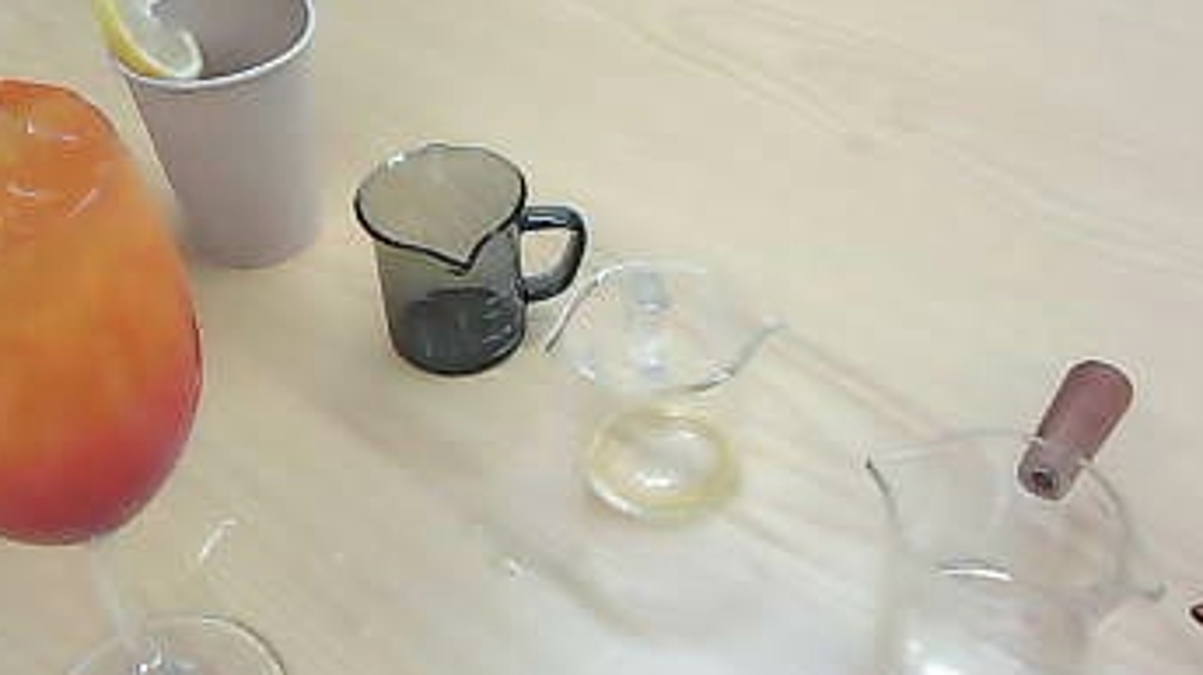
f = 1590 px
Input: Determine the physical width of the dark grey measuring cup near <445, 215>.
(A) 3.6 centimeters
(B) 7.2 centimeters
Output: (B)
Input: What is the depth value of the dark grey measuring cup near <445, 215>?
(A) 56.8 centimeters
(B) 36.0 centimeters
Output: (A)
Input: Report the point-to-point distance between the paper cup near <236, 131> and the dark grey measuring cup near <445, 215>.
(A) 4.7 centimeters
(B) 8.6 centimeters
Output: (B)
